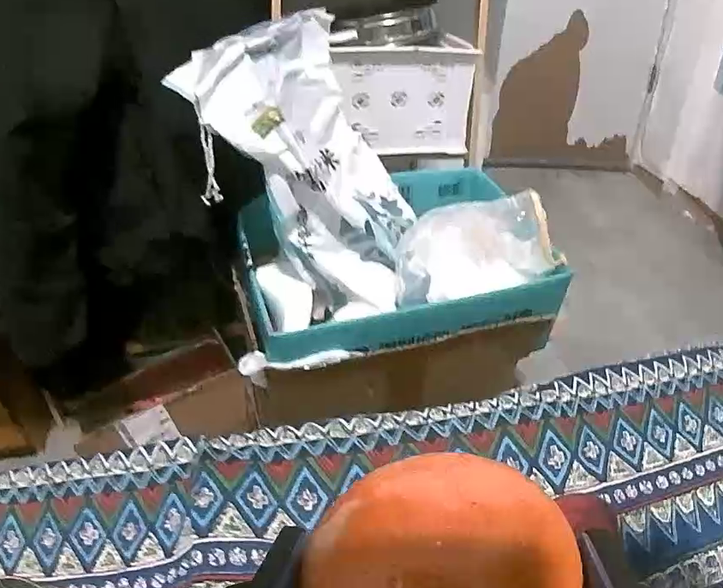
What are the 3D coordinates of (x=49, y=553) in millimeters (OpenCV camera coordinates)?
(-233, 167, 295)

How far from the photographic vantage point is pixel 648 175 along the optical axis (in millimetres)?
1704

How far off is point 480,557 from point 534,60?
1.708 meters

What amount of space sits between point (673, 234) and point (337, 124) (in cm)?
125.6

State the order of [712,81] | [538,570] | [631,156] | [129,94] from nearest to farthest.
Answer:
1. [538,570]
2. [129,94]
3. [712,81]
4. [631,156]

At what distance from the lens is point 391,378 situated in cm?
56.6

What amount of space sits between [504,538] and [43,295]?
1.806 ft

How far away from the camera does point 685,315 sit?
3.603ft

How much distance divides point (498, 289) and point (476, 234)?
67 mm

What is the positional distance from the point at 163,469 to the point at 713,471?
43.3 centimetres

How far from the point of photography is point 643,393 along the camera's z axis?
389 mm

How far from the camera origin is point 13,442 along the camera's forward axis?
0.742m

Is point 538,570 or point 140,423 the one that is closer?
point 538,570

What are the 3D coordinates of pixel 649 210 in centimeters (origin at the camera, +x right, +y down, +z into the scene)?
(92.3, -31.3, 153.3)

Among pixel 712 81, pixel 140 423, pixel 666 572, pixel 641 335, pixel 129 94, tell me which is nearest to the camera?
pixel 666 572

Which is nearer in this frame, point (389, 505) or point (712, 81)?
point (389, 505)

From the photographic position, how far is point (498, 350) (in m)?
0.598

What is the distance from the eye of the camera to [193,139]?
527 mm

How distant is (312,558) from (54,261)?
0.521 m

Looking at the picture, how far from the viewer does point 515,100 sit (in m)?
1.582

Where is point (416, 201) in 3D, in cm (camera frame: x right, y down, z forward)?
(7.5, -13.3, 73.9)

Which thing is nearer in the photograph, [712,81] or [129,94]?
[129,94]

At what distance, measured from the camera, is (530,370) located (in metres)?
0.952
